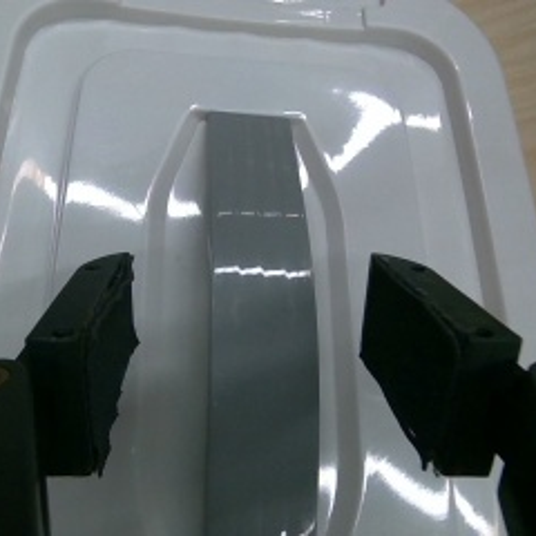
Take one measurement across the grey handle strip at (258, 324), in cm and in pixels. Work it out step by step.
Physical span: about 2.7 cm
Endpoints: (208, 324), (316, 324)
Apparent span = 316 - 208 = 108 px
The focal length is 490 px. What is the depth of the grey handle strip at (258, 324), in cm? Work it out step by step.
Distance from the camera = focal length * physical span / apparent span = 490 * 2.7 / 108 = 12.2 cm
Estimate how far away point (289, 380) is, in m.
0.12
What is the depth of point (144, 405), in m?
0.13
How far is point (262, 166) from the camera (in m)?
0.14
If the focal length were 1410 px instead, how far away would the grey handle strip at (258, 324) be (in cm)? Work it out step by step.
Distance from the camera = focal length * physical span / apparent span = 1410 * 2.7 / 108 = 35.3 cm
